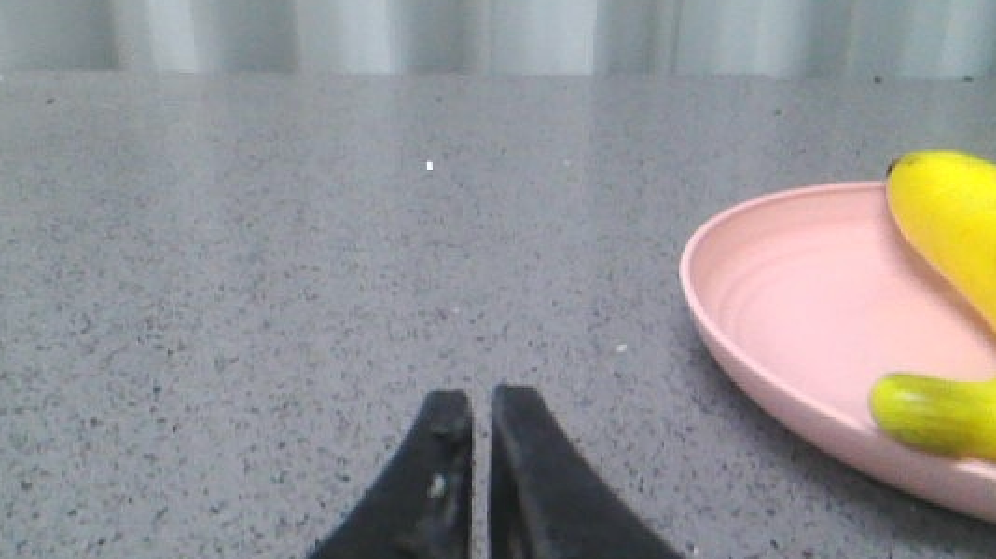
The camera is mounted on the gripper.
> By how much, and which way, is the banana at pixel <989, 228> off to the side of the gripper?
16.7 centimeters to the right
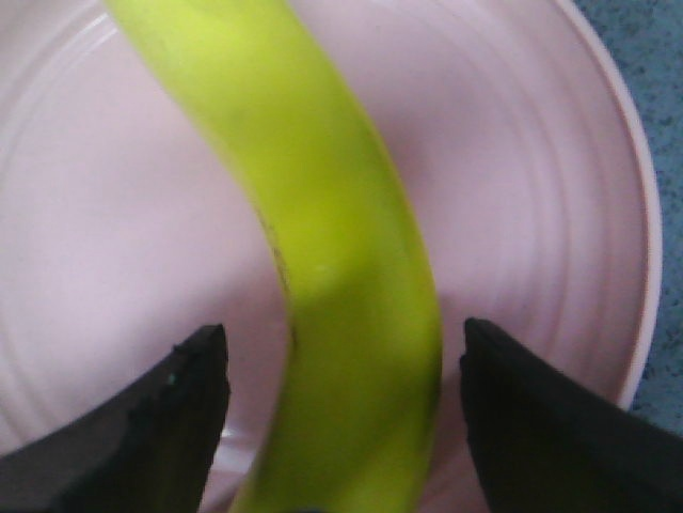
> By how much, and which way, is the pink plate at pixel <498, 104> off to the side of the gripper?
4.6 centimeters to the right
